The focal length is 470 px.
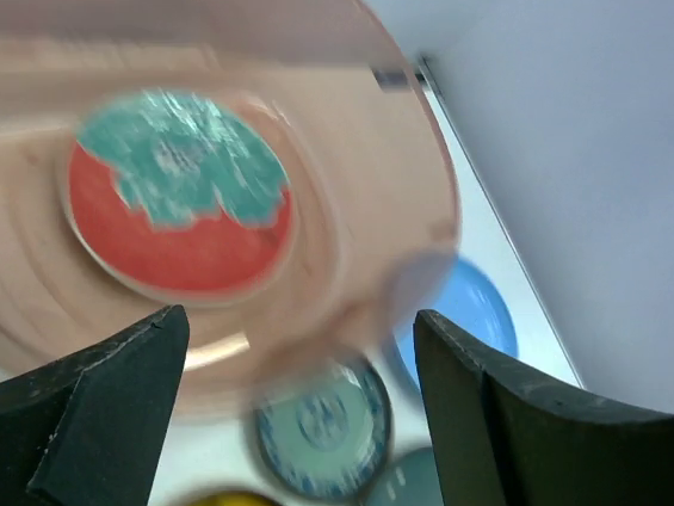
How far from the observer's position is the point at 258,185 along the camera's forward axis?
470 mm

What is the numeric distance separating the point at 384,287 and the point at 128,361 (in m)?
0.46

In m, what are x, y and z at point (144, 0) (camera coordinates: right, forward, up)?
(-0.171, 0.411, 0.225)

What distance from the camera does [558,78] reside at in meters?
0.67

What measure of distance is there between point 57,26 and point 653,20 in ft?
2.15

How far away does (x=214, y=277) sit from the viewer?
41.5 centimetres

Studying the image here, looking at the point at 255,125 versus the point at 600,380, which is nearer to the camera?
the point at 255,125

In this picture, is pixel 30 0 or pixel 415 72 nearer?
pixel 30 0

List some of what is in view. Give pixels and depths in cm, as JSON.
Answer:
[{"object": "red-teal plate", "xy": [179, 196], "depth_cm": 42.5}, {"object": "bin", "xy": [414, 202], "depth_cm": 63.2}]

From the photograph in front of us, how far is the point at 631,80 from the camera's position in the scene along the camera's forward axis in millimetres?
603

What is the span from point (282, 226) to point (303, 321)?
9.9 cm

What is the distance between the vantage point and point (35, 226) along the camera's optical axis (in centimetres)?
37.0

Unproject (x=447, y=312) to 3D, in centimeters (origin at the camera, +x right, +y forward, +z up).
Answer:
(13.7, 58.3, -7.3)

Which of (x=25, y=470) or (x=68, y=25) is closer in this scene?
(x=25, y=470)

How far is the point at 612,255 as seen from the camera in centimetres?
66.3

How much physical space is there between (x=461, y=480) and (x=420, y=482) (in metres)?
0.41

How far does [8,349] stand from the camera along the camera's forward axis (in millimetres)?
331

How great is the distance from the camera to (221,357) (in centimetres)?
41.5
